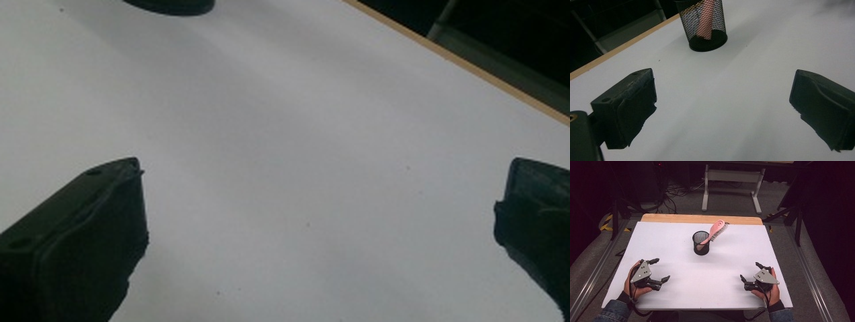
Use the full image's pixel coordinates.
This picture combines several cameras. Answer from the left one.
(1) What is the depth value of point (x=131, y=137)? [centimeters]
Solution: ~17.9 centimeters
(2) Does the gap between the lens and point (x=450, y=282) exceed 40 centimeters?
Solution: no
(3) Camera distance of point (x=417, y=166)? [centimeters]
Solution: ~23.7 centimeters
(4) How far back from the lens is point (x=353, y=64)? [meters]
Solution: ~0.313 meters
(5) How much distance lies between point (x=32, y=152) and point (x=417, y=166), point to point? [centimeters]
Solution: ~20.1 centimeters
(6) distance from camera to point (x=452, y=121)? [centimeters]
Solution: ~29.7 centimeters
